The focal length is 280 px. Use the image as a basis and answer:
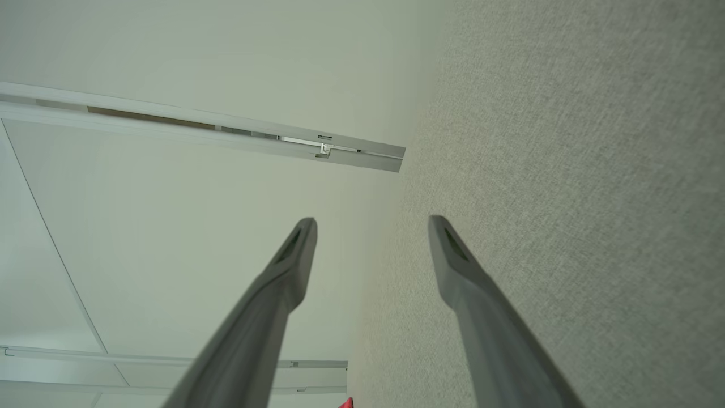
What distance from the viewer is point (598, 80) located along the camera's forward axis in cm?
13.9

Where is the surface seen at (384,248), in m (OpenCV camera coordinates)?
(0.036, 0.075, 0.468)

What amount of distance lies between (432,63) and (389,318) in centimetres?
35.3

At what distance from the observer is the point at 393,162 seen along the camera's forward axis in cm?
77.8

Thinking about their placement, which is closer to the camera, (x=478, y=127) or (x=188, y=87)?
(x=478, y=127)

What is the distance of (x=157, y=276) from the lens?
904 mm

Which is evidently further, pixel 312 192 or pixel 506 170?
pixel 312 192

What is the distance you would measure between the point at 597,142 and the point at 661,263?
0.204 feet

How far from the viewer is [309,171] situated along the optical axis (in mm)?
768

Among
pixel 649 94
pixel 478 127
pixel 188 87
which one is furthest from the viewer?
pixel 188 87

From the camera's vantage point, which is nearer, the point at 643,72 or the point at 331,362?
the point at 643,72

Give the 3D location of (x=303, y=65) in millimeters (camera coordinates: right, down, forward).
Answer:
(-134, -314, 633)

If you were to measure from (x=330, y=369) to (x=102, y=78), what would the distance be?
129.9cm

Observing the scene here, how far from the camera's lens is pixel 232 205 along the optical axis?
0.800 m

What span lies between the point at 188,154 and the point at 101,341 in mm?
923

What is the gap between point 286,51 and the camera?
0.616 metres

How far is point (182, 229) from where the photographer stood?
822 millimetres

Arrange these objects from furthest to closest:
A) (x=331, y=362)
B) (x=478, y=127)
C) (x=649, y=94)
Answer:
(x=331, y=362) > (x=478, y=127) > (x=649, y=94)

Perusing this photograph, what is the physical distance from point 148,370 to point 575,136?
1.590 metres

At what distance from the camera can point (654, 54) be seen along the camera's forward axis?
0.378ft

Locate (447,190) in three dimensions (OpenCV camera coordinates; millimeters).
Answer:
(81, -12, 269)

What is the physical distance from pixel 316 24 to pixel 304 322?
98.9cm

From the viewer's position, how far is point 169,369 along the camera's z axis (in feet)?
3.752
